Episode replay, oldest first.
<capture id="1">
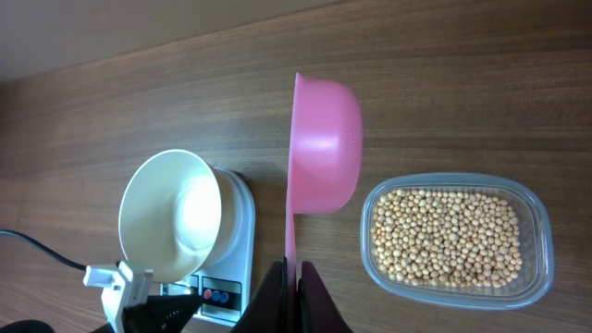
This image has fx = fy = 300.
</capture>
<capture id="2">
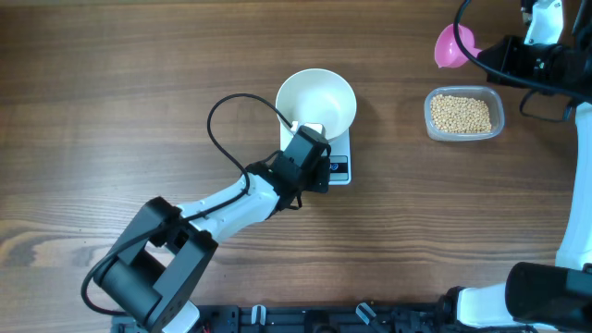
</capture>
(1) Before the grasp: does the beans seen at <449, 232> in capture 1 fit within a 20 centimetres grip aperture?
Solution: Yes
